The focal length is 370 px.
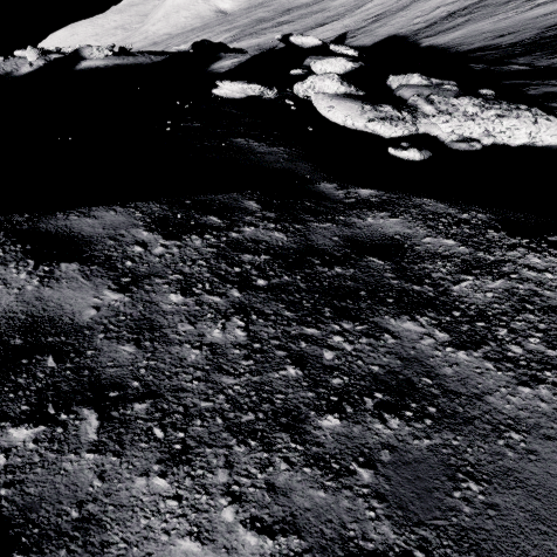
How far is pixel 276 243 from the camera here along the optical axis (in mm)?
3005

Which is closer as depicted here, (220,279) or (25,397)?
(25,397)

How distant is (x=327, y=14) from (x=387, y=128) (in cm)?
7469

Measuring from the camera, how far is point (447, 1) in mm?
33606

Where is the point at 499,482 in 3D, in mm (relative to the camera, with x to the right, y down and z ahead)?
(978, 905, 1561)

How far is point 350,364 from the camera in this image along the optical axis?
206cm

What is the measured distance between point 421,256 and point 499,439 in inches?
59.9

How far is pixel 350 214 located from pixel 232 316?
5.43ft

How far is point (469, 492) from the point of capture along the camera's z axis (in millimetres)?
1529

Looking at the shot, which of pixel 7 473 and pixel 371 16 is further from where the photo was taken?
pixel 371 16

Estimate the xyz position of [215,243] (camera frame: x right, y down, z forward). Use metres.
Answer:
(-0.48, -0.26, 2.98)

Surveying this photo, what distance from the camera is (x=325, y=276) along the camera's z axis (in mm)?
2692

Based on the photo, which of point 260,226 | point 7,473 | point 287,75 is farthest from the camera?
point 287,75

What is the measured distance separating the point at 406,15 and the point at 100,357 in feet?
150

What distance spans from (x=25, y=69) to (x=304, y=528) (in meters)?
27.7

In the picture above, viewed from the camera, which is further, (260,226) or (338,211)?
(338,211)

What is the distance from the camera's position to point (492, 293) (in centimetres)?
256

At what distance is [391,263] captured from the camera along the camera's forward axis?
2.85 metres

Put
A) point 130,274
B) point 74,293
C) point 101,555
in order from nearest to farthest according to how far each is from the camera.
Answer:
point 101,555 < point 74,293 < point 130,274

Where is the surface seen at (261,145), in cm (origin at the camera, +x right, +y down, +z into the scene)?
(-22, -178, 520)

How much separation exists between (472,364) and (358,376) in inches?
27.0

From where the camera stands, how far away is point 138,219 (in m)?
3.23

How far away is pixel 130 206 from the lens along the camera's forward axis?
3.39 metres
